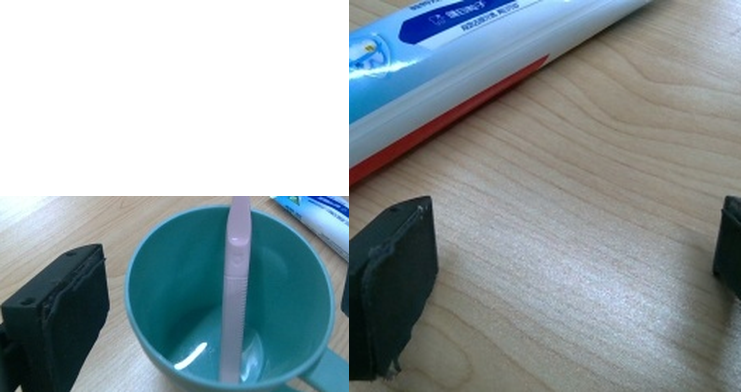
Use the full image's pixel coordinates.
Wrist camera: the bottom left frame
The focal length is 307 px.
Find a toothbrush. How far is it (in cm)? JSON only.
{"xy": [235, 238], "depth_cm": 14.3}
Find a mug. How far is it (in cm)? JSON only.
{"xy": [178, 282], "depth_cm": 17.6}
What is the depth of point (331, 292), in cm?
12.7
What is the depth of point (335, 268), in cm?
25.7
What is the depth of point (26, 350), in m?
0.069
